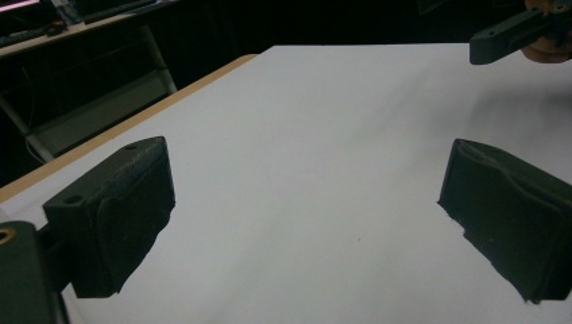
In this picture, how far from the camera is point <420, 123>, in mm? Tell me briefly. 311 mm.
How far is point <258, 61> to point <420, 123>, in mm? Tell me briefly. I'd say 388 mm.
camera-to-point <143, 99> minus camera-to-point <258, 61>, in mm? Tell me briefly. Roughly 1158 mm farther from the camera.
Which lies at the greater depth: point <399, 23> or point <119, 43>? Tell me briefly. That's point <119, 43>.
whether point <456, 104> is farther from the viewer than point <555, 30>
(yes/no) yes
